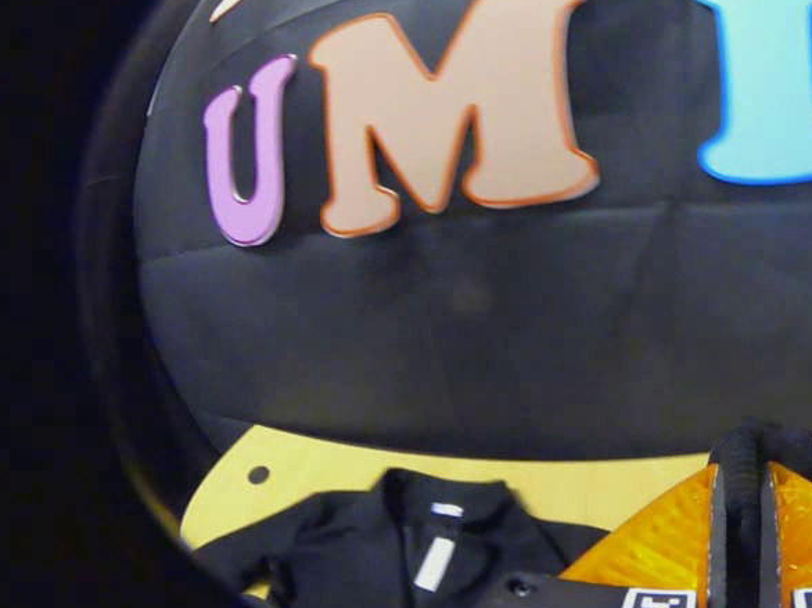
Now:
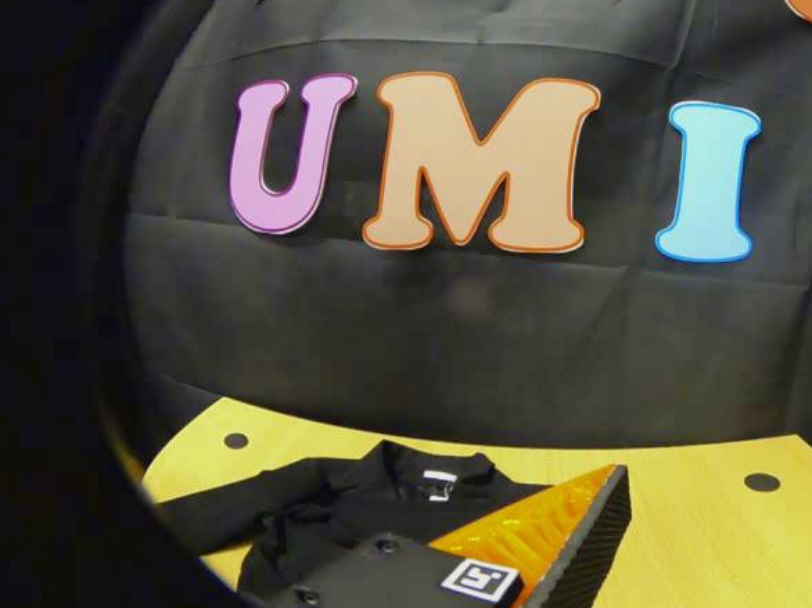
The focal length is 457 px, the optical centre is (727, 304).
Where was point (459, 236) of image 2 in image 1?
[430, 200]
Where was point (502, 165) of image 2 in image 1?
[465, 97]
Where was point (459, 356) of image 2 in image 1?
[467, 352]
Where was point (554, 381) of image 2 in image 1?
[593, 371]
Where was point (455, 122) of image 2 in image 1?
[398, 61]
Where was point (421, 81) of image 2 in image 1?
[355, 29]
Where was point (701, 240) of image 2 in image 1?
[771, 151]
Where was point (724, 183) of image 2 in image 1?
[790, 68]
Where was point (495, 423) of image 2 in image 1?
[529, 428]
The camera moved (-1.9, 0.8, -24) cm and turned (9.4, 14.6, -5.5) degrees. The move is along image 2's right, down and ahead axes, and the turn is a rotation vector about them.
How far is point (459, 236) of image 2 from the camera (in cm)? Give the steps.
Match in image 1: (430, 200)
Lens distortion: too large to triangulate
Estimated depth ≈ 58.4 cm
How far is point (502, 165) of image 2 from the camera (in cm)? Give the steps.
Match in image 1: (465, 97)
Lens distortion: too large to triangulate
Estimated depth ≈ 58.9 cm
